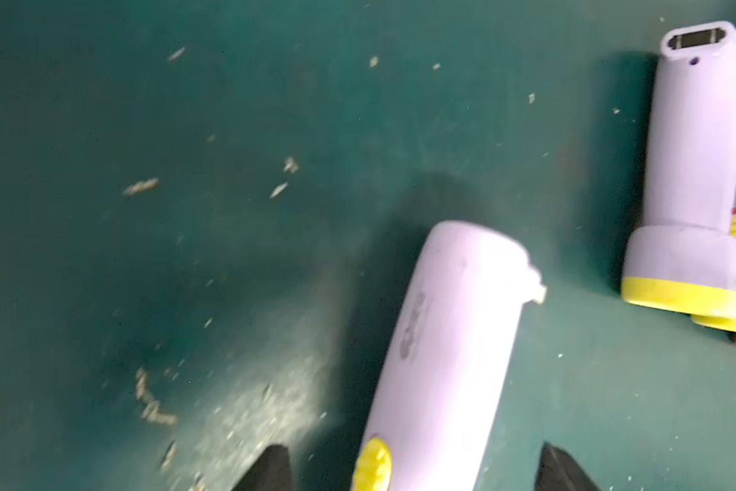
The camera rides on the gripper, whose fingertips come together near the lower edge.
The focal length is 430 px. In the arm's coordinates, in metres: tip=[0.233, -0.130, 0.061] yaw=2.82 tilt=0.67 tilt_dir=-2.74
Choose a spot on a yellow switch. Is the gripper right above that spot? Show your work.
Yellow switch: at (371, 473)
Going straight down, the gripper lands at: (333, 389)
Error right in the picture ≈ 0.003 m
Error up in the picture ≈ -0.015 m
Picture right, in the arm's axes = (cos(yaw), sin(yaw)) = (cos(2.82), sin(2.82)) = (-0.949, 0.316)
Picture up, in the arm's axes = (-sin(yaw), cos(yaw)) = (-0.316, -0.949)
Move = error right * picture right + error up * picture up = 0.003 * (-0.949, 0.316) + (-0.015) * (-0.316, -0.949) = (0.002, 0.015) m
Target = tip + move = (0.233, -0.130) + (0.002, 0.015) = (0.235, -0.115) m
Distance to move = sqrt(0.002^2 + 0.015^2) = 0.015 m
Lined up (within 0.02 m)? 0.015 < 0.02, so yes
